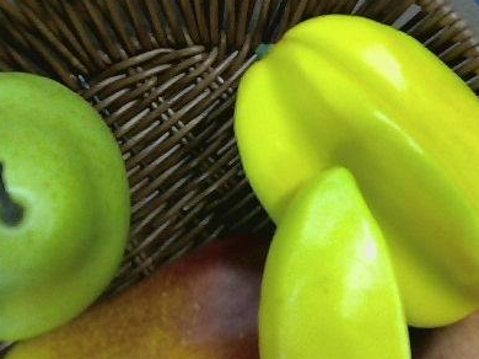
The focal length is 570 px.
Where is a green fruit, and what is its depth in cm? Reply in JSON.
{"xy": [12, 186], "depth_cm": 12.6}
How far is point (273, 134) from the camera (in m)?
0.15
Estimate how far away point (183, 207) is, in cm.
20.3
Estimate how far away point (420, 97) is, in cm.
15.4
